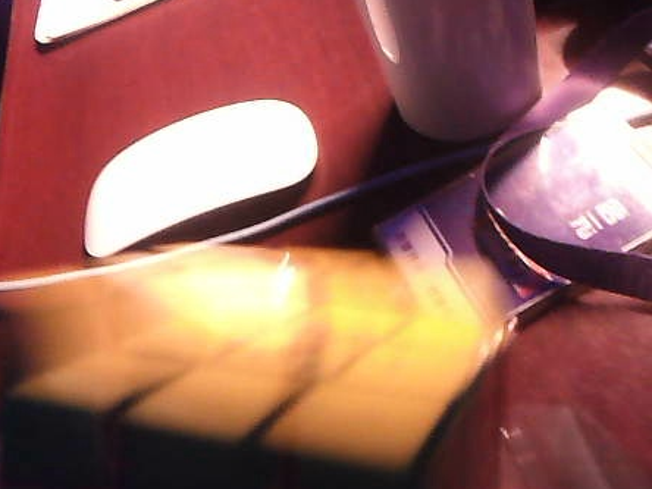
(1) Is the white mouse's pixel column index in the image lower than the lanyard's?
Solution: yes
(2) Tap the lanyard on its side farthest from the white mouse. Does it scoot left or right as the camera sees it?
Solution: left
